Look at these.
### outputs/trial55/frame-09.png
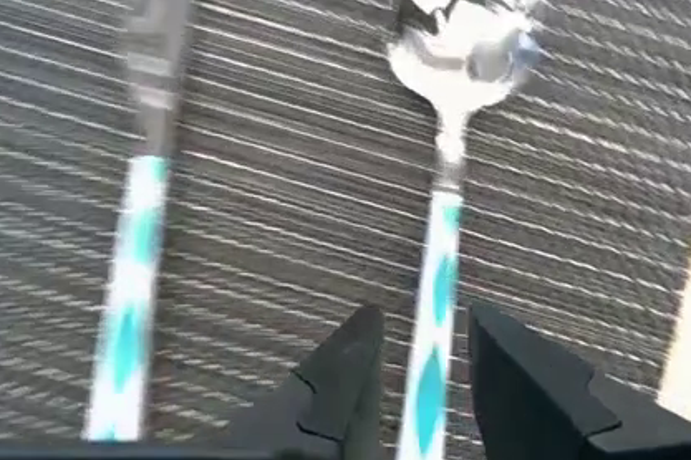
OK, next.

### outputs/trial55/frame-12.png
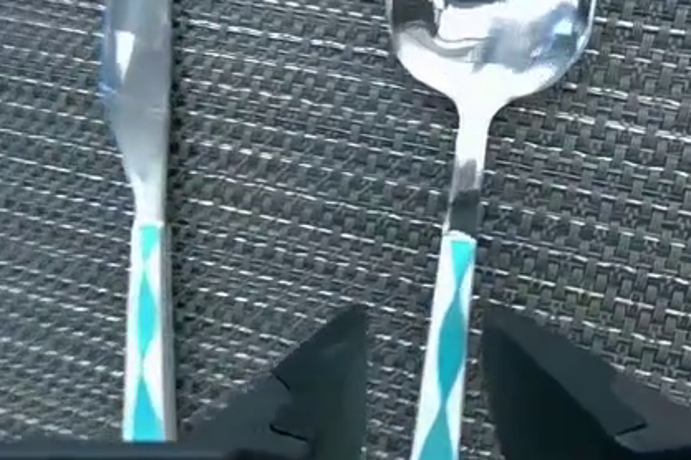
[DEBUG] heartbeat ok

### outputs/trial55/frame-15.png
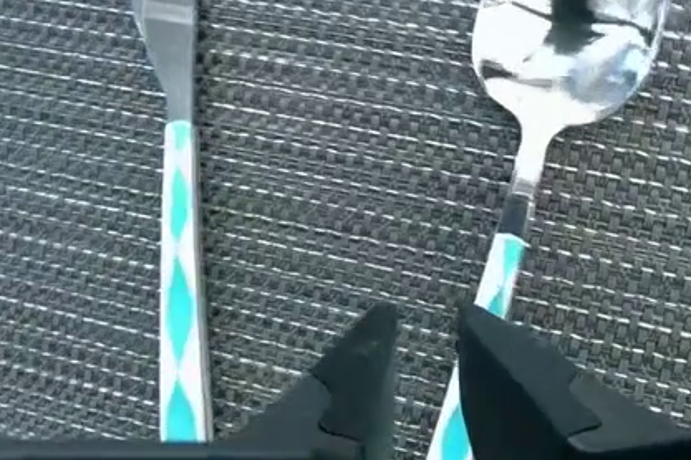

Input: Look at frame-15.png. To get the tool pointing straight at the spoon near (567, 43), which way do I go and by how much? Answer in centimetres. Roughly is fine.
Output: Right 4 centimetres / up 5 centimetres.
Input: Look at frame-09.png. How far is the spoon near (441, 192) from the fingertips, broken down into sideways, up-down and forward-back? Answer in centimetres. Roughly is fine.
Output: Right 0 centimetres / up 1 centimetre / forward 6 centimetres.
